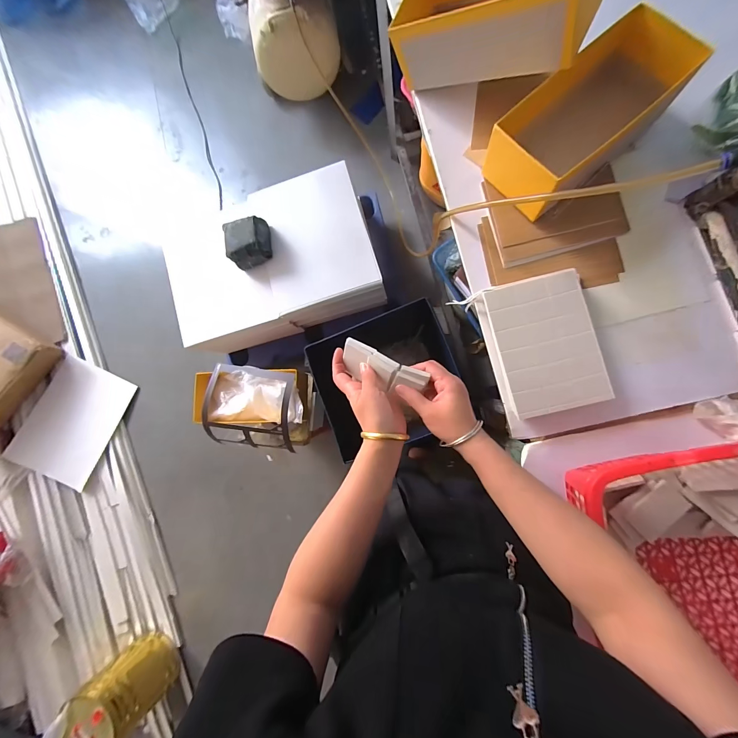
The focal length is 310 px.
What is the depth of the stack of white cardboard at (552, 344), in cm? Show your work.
Opposite edges: (525, 279), (564, 411)
True size: about 25.3 cm
Apparent size = sqrt((564 - 525)^2 + (411 - 279)^2) = 138 px
Depth = focal length * true size / apparent size = 310 * 25.3 / 138 = 56.8 cm
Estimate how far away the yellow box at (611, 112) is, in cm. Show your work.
Opposite edges: (496, 191), (687, 32)
True size: about 43.6 cm
Apparent size = sqrt((687 - 496)^2 + (191 - 32)^2) = 249 px
Depth = focal length * true size / apparent size = 310 * 43.6 / 249 = 54.3 cm
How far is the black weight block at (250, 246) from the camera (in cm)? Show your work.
Opposite edges: (247, 216), (247, 270)
True size: about 17.4 cm
Apparent size = 270 - 216 = 54 px
Depth = focal length * true size / apparent size = 310 * 17.4 / 54 = 99.9 cm
